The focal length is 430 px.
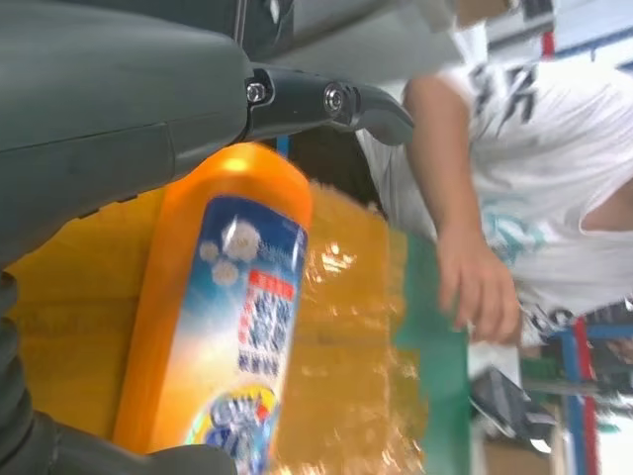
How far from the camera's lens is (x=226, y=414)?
0.681ft

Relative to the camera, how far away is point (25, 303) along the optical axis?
0.631 ft

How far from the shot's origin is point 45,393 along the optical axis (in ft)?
0.639

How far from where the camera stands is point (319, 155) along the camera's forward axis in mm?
727

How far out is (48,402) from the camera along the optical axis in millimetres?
195

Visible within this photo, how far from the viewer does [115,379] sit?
0.225 metres

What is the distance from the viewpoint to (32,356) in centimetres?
19.2

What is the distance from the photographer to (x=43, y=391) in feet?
0.636

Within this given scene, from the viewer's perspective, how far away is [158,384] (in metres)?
0.202
